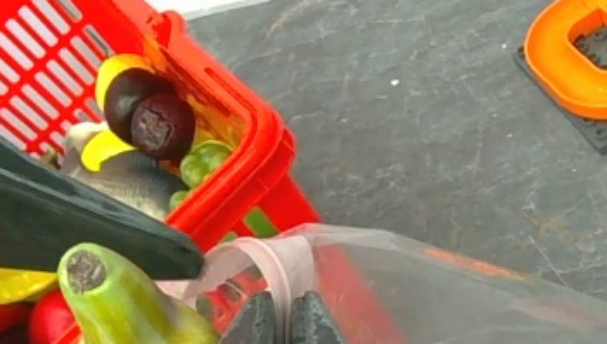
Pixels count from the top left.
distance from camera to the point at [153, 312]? It's roughly 5.4 in from the lens.
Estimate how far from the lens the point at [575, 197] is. Roughly 19.8 in.
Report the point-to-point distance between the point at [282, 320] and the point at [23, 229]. Roughly 2.8 in in a straight line.
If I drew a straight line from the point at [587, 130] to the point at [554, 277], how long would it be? Around 4.5 in, point to point.
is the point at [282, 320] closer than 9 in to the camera yes
